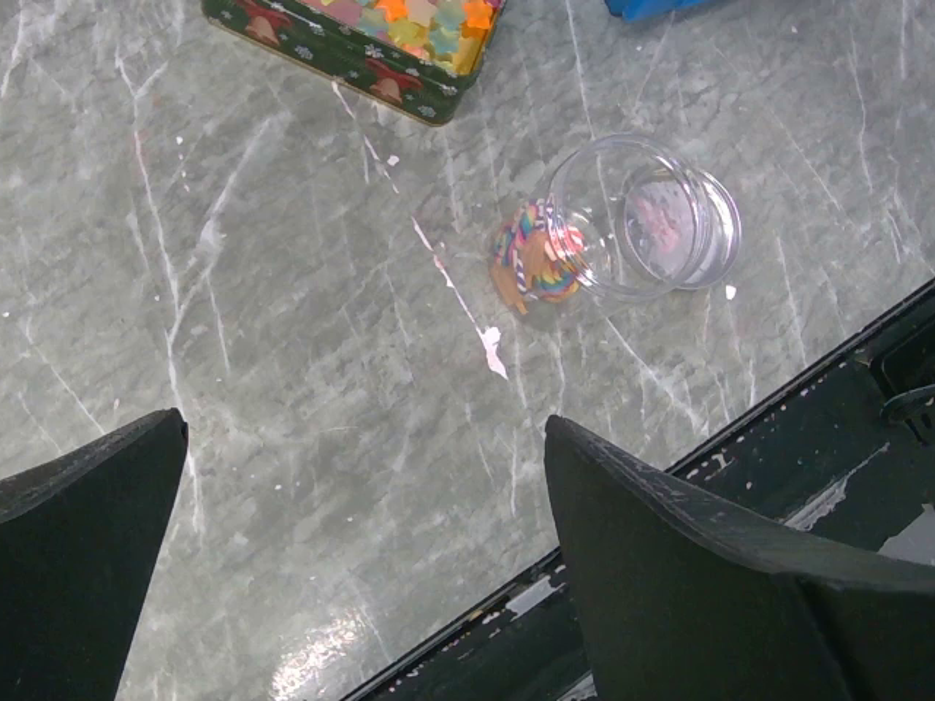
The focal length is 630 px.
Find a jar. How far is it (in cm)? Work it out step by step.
Location: (627, 227)
Endpoints: (591, 141), (627, 302)
Span in the image = √((627 − 591)² + (302 − 141)²) = 165 px
Real span ≈ 11.1 cm
Distance from the camera = focal length × real span / span in the image = 630 × 11.1 / 165 = 42.4 cm
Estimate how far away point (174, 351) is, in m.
0.353
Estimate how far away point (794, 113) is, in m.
0.457
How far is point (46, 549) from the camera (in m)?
0.090
